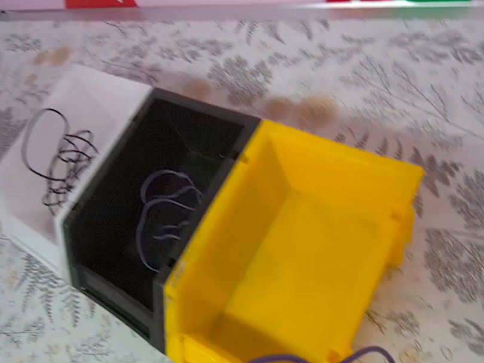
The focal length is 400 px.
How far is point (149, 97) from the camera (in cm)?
36.1
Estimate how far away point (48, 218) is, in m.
0.451
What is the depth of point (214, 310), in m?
0.324
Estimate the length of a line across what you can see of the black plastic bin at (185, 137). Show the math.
Real size ≈ 18.2 cm
Opposite edges: (105, 307), (190, 99)
Apparent size = sqrt((190 - 105)^2 + (307 - 99)^2) = 225 px
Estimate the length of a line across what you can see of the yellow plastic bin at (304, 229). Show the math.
Real size ≈ 12.3 cm
Opposite edges: (204, 215), (367, 307)
Apparent size = sqrt((367 - 204)^2 + (307 - 215)^2) = 187 px
